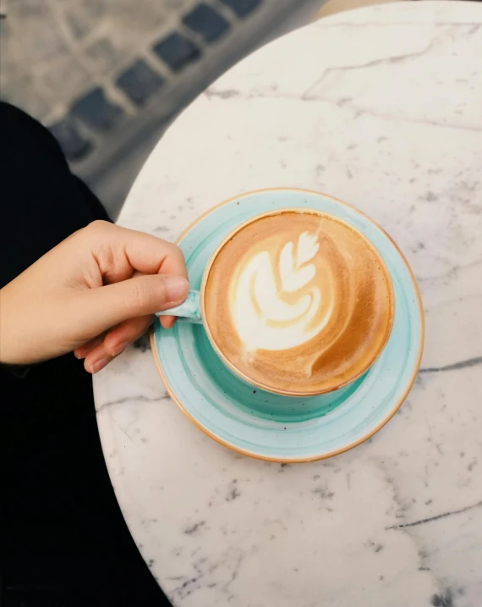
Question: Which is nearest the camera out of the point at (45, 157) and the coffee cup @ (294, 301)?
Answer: the coffee cup @ (294, 301)

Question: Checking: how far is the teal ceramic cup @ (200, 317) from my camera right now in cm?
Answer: 36.4 cm

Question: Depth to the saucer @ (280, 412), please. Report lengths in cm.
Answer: 37.3 cm

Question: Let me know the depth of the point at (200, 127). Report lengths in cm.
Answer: 41.7 cm

